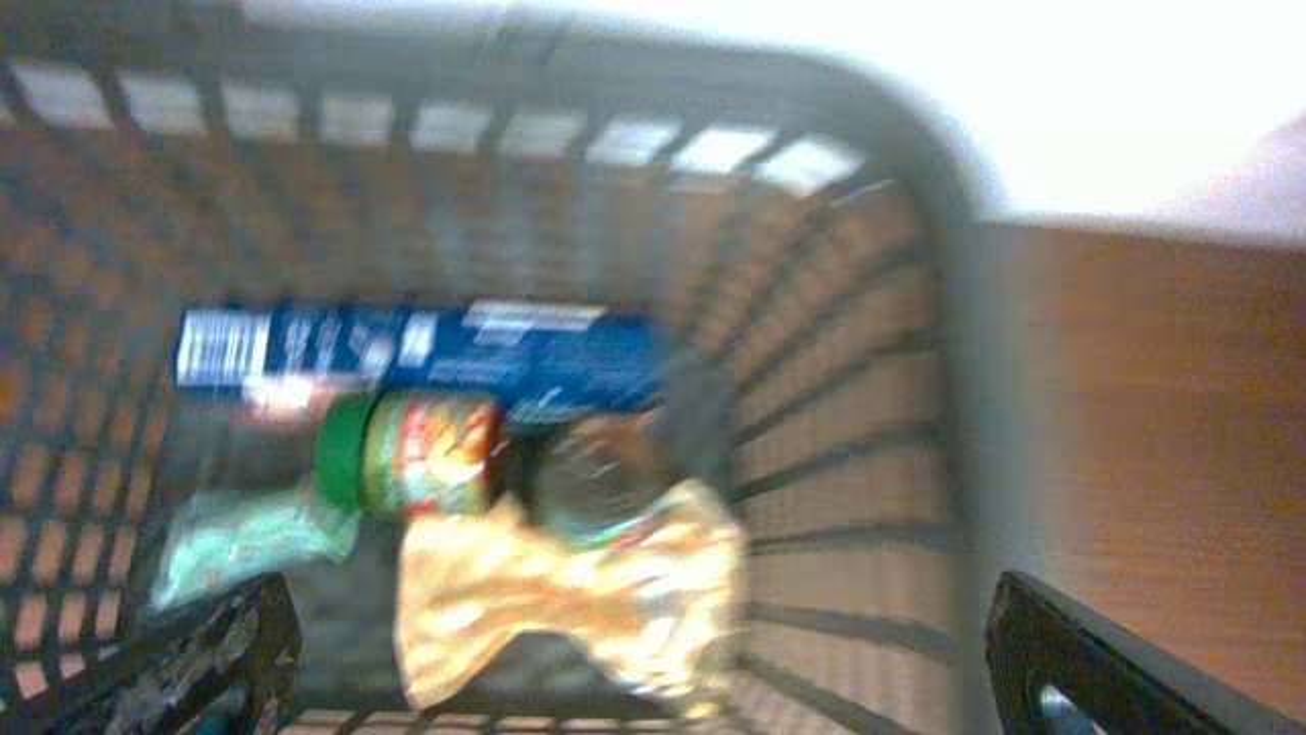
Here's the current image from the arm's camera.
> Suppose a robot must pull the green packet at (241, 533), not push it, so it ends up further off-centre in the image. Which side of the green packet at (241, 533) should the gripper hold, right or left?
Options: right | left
left
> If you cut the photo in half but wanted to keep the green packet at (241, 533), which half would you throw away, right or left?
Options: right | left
right
